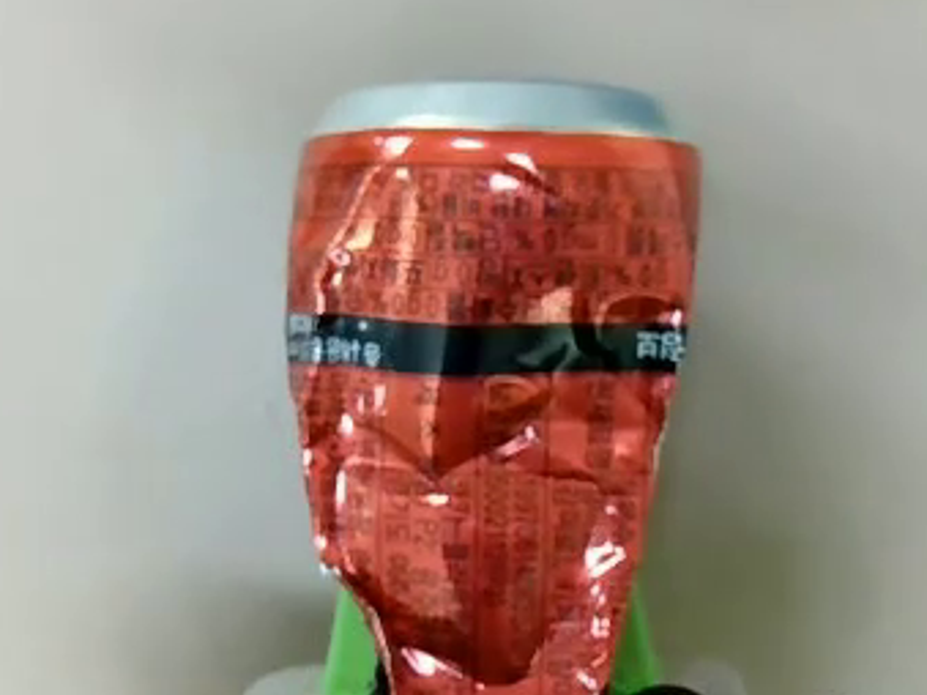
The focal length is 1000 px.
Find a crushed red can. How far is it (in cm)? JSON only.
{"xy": [490, 247], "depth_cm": 10.4}
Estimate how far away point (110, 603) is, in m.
0.164
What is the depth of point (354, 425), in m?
0.108
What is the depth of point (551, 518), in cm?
10.6
